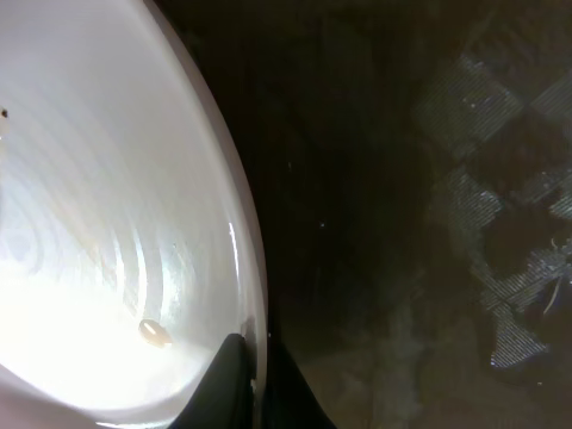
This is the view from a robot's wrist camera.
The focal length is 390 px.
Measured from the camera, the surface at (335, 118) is 7 centimetres away.
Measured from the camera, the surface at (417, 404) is 9 centimetres away.
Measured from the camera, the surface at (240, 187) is 8 centimetres away.
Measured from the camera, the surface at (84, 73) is 8 centimetres away.
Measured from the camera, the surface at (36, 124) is 9 centimetres away.
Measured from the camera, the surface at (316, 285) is 9 centimetres away.
